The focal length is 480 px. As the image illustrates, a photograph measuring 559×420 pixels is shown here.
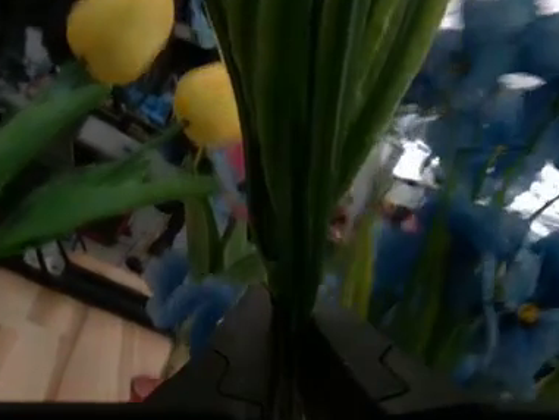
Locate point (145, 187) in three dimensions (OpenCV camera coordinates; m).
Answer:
(-0.055, -0.009, 0.190)

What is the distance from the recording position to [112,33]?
17.9 centimetres

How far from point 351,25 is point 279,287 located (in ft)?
0.15

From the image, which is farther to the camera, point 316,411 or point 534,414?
point 316,411

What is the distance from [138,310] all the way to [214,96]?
50.4 centimetres

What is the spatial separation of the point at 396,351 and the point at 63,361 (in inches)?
18.84

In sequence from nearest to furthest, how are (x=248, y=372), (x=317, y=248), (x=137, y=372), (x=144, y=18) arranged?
(x=248, y=372)
(x=317, y=248)
(x=144, y=18)
(x=137, y=372)

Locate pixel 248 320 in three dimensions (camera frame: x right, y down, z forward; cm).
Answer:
(-0.6, 1.9, 8.2)

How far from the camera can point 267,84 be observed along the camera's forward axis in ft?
0.26

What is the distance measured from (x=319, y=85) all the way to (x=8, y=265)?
0.61 metres

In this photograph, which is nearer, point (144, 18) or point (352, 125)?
point (352, 125)

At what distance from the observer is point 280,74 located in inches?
3.10

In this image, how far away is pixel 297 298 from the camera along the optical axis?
0.09m

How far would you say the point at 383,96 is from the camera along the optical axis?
8.4 centimetres

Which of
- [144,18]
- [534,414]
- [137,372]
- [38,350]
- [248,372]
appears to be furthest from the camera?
[137,372]

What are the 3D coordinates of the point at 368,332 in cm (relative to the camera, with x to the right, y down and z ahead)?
(1.5, 2.0, 8.0)

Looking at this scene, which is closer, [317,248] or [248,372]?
[248,372]

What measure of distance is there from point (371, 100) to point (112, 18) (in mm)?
136

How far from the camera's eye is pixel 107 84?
188mm

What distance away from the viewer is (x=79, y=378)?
0.46m

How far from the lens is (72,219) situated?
0.18m

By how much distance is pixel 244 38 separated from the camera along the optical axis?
79mm

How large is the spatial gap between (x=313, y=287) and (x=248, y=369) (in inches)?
1.02
